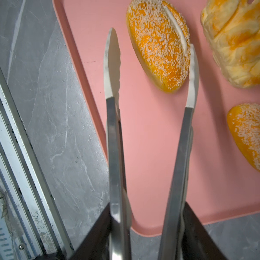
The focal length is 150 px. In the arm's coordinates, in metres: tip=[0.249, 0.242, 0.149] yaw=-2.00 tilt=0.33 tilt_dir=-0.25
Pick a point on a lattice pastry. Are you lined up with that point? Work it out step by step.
Lattice pastry: at (241, 43)
Going straight down, the gripper lands at: (149, 146)
Offset right in the image ≈ 0.101 m
Offset up in the image ≈ 0.125 m
Image right, in the arm's axes = (cos(yaw), sin(yaw)) = (cos(-2.00), sin(-2.00)) = (-0.416, -0.909)
Image up, in the arm's axes = (-sin(yaw), cos(yaw)) = (0.909, -0.416)
Move = offset right × image right + offset up × image up = 0.101 × (-0.416, -0.909) + 0.125 × (0.909, -0.416) = (0.072, -0.144) m
New position = tip + move = (0.249, 0.242) + (0.072, -0.144) = (0.321, 0.098) m
Length of the move = √(0.072² + (-0.144)²) = 0.161 m
Lined up (within 0.02 m)? 0.161 ≥ 0.02, so no
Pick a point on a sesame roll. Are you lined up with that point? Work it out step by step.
Sesame roll: at (158, 47)
Going straight down, the gripper lands at: (149, 146)
Offset right in the image ≈ 0.010 m
Offset up in the image ≈ 0.121 m
Image right, in the arm's axes = (cos(yaw), sin(yaw)) = (cos(-2.00), sin(-2.00)) = (-0.416, -0.909)
Image up, in the arm's axes = (-sin(yaw), cos(yaw)) = (0.909, -0.416)
Move = offset right × image right + offset up × image up = 0.010 × (-0.416, -0.909) + 0.121 × (0.909, -0.416) = (0.106, -0.059) m
New position = tip + move = (0.249, 0.242) + (0.106, -0.059) = (0.355, 0.183) m
Length of the move = √(0.106² + (-0.059)²) = 0.121 m
Lined up (within 0.02 m)? 0.121 ≥ 0.02, so no
